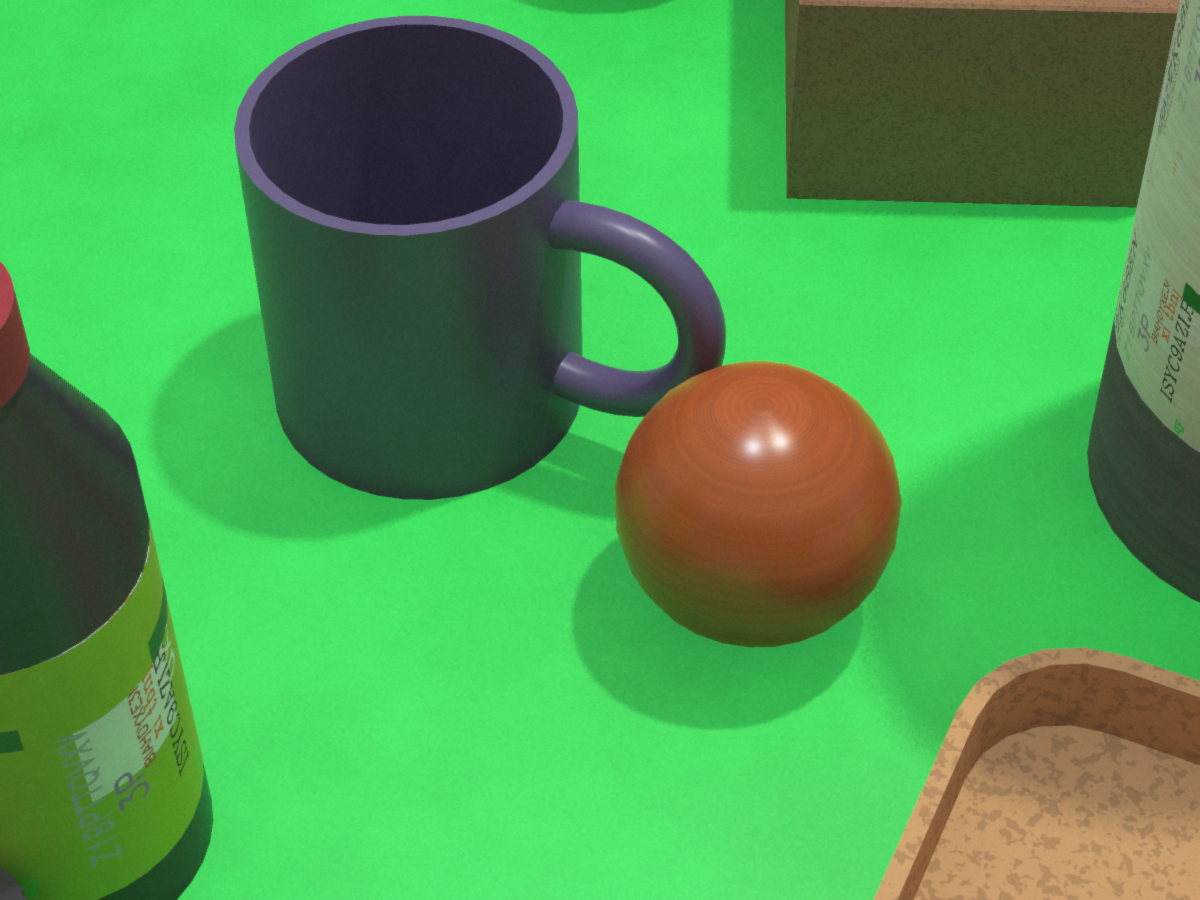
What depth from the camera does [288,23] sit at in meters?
0.62

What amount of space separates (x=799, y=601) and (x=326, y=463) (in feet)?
0.39

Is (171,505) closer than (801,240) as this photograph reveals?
Yes

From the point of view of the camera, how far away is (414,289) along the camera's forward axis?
46.5cm

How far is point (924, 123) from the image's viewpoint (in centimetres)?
55.6

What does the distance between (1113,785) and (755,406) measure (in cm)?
10.0

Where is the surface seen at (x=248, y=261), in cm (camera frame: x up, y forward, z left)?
(4.5, 56.3, 8.3)

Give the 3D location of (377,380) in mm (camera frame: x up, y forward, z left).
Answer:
(14, 485, 45)

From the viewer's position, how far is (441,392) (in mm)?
487

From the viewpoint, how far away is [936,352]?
0.54 meters

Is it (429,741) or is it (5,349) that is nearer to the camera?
(5,349)

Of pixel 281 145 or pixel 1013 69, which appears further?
pixel 1013 69

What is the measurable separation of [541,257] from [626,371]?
0.04 metres

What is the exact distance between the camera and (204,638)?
19.11 inches

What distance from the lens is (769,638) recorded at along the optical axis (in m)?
0.46

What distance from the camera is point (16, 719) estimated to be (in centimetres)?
38.4

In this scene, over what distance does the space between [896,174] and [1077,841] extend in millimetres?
186

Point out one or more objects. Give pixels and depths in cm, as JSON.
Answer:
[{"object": "mug", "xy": [448, 303], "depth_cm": 46.9}]
